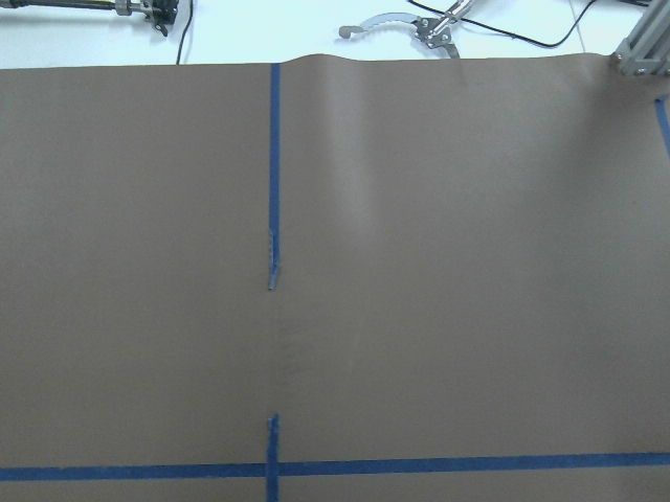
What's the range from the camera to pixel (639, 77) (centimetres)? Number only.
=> 51.4
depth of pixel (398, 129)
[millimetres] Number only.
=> 493
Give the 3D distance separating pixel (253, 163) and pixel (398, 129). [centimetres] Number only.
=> 14.9
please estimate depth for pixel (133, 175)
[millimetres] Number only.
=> 476
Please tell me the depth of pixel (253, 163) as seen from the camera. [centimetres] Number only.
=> 48.0
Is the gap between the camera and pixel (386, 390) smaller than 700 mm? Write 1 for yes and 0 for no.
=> 1
